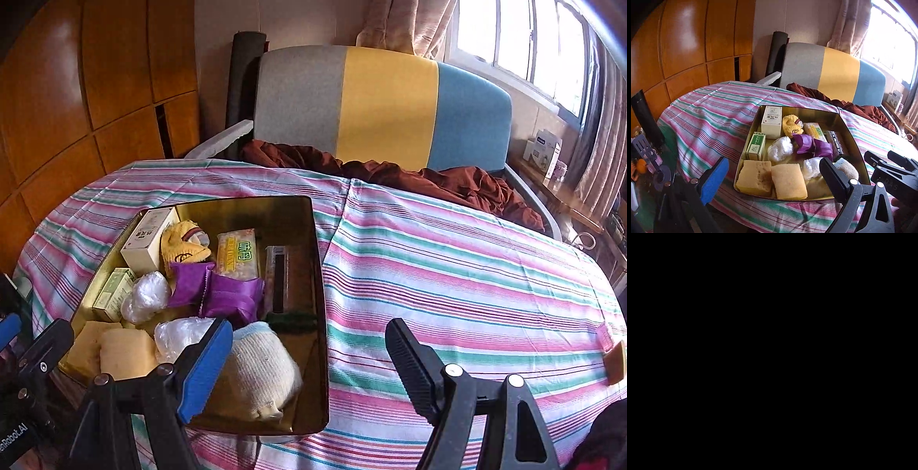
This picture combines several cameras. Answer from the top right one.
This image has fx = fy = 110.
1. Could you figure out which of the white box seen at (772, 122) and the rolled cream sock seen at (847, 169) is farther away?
the white box
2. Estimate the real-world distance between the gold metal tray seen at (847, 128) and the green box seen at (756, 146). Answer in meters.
0.27 meters
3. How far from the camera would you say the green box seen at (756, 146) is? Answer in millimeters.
244 millimeters
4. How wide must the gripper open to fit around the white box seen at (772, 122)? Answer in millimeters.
52 millimeters
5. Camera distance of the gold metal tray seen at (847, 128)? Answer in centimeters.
28 centimeters
